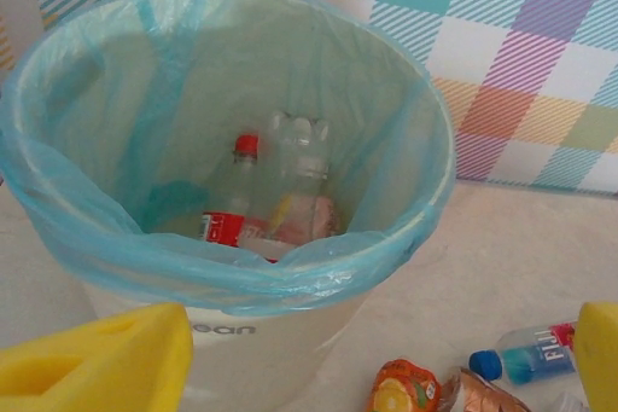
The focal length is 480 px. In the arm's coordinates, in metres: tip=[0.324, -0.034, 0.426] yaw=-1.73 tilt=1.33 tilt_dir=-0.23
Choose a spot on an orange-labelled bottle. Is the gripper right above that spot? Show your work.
Orange-labelled bottle: at (401, 398)
Where the gripper would land: below the image
Gap right in the image ≈ 0.117 m
Gap up in the image ≈ 0.129 m
Image right, in the arm's axes = (cos(yaw), sin(yaw)) = (cos(-1.73), sin(-1.73)) = (-0.159, -0.987)
Image up, in the arm's axes = (-sin(yaw), cos(yaw)) = (0.987, -0.159)
Move = gap right · image right + gap up · image up = 0.117 · (-0.159, -0.987) + 0.129 · (0.987, -0.159) = (0.109, -0.136) m
Target = tip + move = (0.324, -0.034) + (0.109, -0.136) = (0.433, -0.170) m
Distance to move = √(0.109² + (-0.136)²) = 0.174 m
Lined up (within 0.02 m)? 0.174 ≥ 0.02, so no
